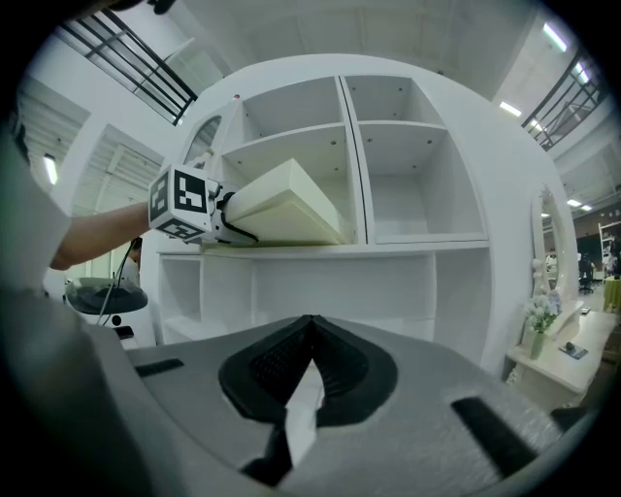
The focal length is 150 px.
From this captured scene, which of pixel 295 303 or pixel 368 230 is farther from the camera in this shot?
pixel 295 303

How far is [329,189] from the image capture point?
553mm

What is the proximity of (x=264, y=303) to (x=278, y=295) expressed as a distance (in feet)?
0.248

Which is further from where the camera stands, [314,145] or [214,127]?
[214,127]

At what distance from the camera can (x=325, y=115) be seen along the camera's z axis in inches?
21.73

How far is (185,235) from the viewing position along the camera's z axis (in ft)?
0.573

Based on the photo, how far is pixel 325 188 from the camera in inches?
21.94

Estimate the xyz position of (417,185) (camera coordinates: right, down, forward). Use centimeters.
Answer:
(41.4, -22.7, 48.7)

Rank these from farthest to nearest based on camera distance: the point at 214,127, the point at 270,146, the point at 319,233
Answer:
the point at 214,127, the point at 270,146, the point at 319,233

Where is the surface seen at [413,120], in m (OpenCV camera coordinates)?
(0.388, -0.471, 0.398)

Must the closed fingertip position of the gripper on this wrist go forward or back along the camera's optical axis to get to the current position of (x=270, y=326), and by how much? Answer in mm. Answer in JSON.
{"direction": "back", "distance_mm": 24}

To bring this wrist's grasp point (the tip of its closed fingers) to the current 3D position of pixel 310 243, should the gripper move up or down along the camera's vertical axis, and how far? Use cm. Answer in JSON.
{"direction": "up", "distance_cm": 5.3}

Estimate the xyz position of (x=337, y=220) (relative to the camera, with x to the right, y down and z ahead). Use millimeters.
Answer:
(45, -41, 267)

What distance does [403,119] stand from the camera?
0.477 m

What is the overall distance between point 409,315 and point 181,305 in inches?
34.97

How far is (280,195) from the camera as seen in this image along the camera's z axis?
0.575ft

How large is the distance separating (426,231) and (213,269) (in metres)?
0.719

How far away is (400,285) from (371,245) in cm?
31.3

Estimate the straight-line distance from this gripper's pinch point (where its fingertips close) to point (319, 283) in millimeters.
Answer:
421

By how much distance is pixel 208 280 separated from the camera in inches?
13.81

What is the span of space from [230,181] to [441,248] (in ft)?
2.042

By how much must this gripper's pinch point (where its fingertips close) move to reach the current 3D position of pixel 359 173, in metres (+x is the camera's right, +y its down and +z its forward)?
(0.107, -0.203, 0.184)

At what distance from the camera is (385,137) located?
33.6 cm

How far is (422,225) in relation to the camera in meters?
0.467

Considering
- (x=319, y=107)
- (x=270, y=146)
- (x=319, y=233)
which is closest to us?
(x=319, y=233)

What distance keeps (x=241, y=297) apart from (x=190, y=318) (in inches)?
9.58
